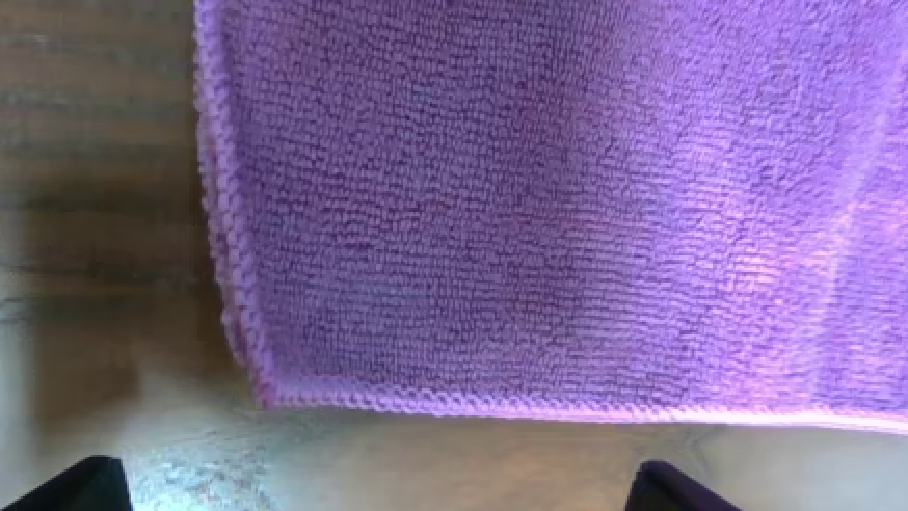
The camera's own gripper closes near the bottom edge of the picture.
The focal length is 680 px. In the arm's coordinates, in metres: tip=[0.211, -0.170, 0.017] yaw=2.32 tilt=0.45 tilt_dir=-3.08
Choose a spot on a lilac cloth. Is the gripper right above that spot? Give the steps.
Lilac cloth: pixel (618, 111)
Where the gripper would land: (319, 423)
Gap right in the picture ≈ 0.057 m
Gap up in the picture ≈ 0.057 m
Picture right, in the arm's axes = (cos(yaw), sin(yaw)) = (cos(2.32), sin(2.32)) = (-0.681, 0.732)
Picture up, in the arm's axes = (-sin(yaw), cos(yaw)) = (-0.732, -0.681)
Move = gap right · picture right + gap up · picture up = 0.057 · (-0.681, 0.732) + 0.057 · (-0.732, -0.681) = (-0.081, 0.003) m
Target = tip + move = (0.211, -0.170) + (-0.081, 0.003) = (0.130, -0.167) m
Length of the move = √((-0.081)² + 0.003²) = 0.081 m
Lined up (within 0.02 m)? 0.081 ≥ 0.02, so no
